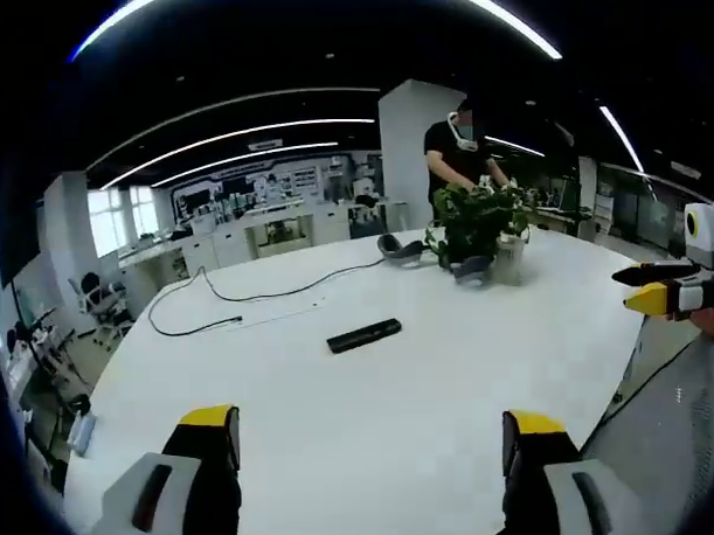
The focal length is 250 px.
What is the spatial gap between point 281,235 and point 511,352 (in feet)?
10.380

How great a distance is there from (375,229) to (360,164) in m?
1.867

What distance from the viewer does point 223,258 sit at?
2.394 m

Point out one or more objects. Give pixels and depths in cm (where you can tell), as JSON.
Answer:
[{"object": "round white table", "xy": [455, 387], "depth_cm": 31.6}, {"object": "black remote control", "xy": [364, 334], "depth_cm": 45.7}, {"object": "dark cable", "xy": [256, 298]}, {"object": "dark shirt", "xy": [457, 152], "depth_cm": 152.3}, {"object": "potted plant", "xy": [479, 221], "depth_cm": 62.7}]

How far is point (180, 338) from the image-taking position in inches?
19.84

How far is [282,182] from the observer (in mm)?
4013

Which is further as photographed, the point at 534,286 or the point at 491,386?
the point at 534,286

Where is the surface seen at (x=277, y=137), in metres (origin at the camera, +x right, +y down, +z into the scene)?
(-1.529, -2.489, 4.059)

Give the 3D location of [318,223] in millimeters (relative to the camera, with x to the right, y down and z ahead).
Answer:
(-435, -495, 2736)

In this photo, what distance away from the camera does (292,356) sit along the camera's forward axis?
42.9cm

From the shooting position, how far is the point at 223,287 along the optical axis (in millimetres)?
800

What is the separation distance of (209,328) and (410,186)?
9.853ft

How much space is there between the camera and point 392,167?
132.88 inches

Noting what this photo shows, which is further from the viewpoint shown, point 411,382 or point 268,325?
point 268,325

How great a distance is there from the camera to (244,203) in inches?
143.61

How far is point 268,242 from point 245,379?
3.005 m

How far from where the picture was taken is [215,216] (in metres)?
2.520

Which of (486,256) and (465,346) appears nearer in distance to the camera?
(465,346)
